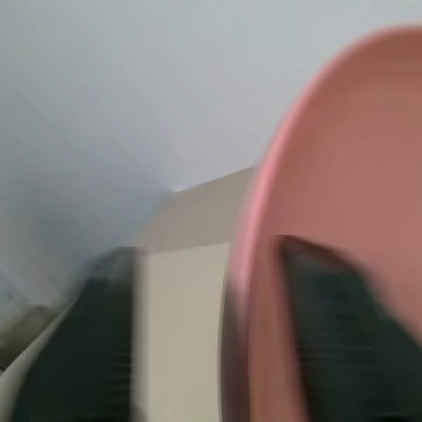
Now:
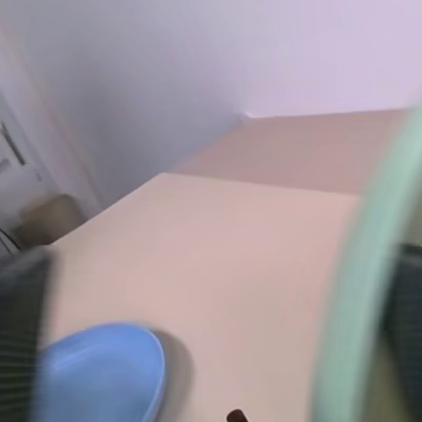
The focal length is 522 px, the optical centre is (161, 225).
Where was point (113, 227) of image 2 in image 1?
hidden
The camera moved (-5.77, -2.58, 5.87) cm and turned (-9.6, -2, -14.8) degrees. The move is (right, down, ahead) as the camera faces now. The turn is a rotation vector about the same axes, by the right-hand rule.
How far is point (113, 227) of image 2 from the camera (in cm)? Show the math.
In image 1: hidden, so can't triangulate
Estimated depth ≈ 77.5 cm
